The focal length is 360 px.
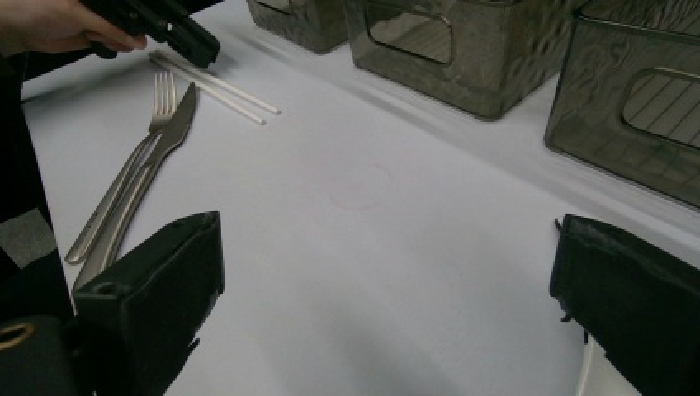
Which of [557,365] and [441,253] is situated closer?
[557,365]

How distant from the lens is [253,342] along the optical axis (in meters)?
0.167

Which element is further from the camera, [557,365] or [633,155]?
[633,155]

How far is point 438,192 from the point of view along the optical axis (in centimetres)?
20.7

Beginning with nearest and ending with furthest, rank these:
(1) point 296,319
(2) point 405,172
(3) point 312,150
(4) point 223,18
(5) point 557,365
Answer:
1. (5) point 557,365
2. (1) point 296,319
3. (2) point 405,172
4. (3) point 312,150
5. (4) point 223,18

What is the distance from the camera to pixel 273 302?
0.588ft

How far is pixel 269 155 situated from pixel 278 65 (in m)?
0.141

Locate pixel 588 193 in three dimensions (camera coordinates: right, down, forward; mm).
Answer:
(125, -2, 186)

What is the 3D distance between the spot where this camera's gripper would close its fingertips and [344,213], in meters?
0.098

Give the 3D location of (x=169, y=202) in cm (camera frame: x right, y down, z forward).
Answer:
(-12.4, 0.3, 24.7)

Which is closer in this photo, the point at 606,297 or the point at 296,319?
the point at 606,297

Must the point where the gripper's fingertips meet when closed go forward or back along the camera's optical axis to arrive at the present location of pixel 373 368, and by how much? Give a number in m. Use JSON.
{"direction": "forward", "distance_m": 0.037}

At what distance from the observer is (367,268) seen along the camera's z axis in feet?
0.598

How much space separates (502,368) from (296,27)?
1.126 ft

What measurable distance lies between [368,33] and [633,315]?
0.265 meters

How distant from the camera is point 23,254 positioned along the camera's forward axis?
3.666ft

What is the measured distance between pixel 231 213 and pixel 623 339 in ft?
0.668

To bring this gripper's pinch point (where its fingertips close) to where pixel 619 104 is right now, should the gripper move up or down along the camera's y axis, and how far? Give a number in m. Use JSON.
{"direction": "up", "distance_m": 0.051}

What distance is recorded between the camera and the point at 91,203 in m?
0.263

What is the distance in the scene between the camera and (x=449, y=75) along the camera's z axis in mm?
241

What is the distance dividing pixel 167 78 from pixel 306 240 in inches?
11.50

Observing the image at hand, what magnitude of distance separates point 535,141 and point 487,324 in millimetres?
124

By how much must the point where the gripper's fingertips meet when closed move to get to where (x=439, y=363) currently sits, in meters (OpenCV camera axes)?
(0.028, 0.061, 0.033)

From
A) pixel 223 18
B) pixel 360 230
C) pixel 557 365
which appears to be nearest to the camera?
pixel 557 365

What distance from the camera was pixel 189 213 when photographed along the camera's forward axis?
0.235 meters

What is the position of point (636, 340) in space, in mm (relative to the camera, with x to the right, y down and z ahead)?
(55, 27, 68)

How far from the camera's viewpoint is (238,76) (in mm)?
355
